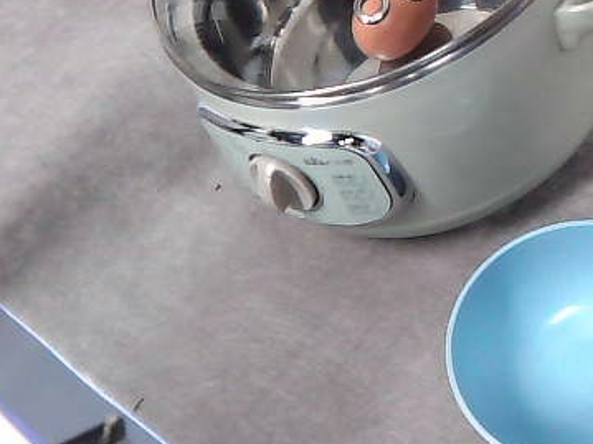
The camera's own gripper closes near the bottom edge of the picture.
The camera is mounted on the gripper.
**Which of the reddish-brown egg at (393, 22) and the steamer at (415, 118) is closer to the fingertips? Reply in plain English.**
That's the steamer.

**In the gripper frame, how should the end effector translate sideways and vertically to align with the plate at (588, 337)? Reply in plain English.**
Move the gripper 3.8 in right and 3.2 in down.

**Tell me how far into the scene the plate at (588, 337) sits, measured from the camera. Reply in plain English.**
Its depth is about 14.7 in.

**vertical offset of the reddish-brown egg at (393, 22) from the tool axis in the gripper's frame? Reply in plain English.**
Shift 2.5 in up.

